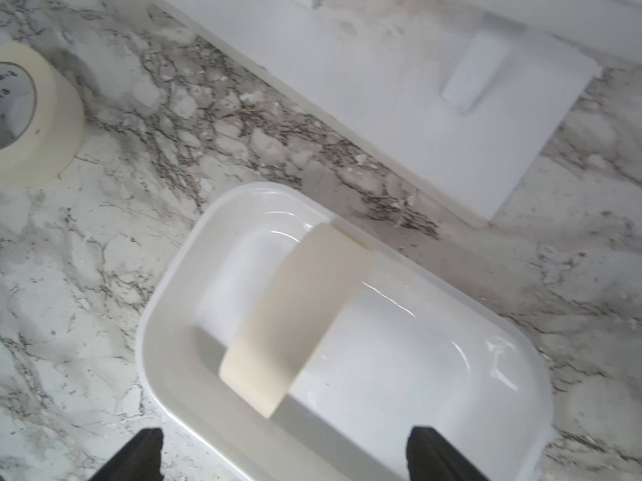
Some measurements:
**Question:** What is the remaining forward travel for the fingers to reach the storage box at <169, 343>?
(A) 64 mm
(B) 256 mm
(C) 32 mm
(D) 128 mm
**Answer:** D

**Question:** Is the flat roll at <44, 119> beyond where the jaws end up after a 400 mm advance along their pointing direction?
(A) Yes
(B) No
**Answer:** B

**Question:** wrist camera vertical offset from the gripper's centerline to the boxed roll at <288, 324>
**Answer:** 2 mm up

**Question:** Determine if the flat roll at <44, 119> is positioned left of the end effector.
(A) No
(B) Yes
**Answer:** B

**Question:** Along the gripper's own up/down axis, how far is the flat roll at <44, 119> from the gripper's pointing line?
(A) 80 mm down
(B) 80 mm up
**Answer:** B

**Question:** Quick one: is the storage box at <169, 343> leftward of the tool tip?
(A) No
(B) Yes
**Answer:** B

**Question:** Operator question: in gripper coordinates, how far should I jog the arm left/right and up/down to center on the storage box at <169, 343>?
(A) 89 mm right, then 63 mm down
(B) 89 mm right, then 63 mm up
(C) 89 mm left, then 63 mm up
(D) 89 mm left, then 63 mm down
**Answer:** D

